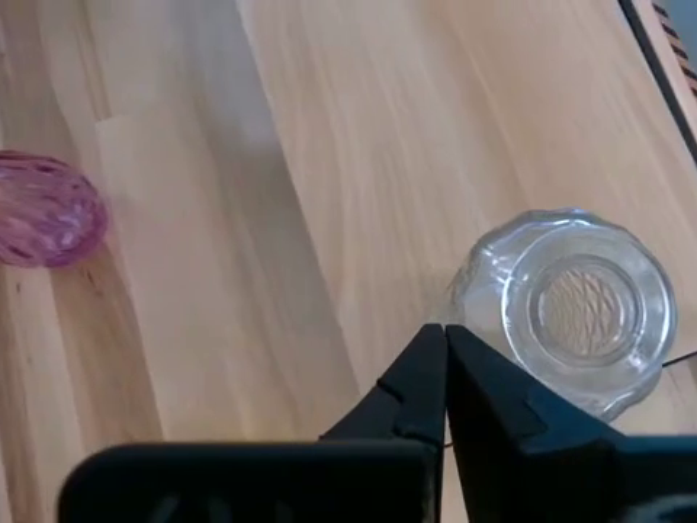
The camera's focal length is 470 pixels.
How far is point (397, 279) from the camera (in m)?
0.229
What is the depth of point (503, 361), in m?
0.083
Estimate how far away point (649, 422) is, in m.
0.259
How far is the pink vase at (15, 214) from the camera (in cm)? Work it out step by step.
True size ≈ 5.4 cm
Edge pixels: (10, 263), (22, 153)
Apparent size = √((22 - 10)² + (263 - 153)²) = 111 px
Depth = focal length × true size / apparent size = 470 × 5.4 / 111 = 22.9 cm
